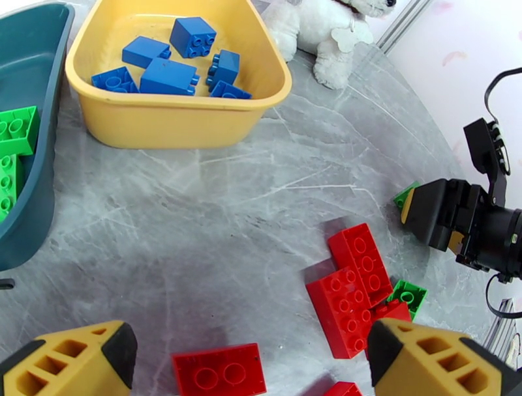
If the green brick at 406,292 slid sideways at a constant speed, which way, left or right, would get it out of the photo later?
left
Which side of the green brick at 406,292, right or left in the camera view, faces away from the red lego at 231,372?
right
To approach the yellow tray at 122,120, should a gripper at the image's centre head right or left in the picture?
left
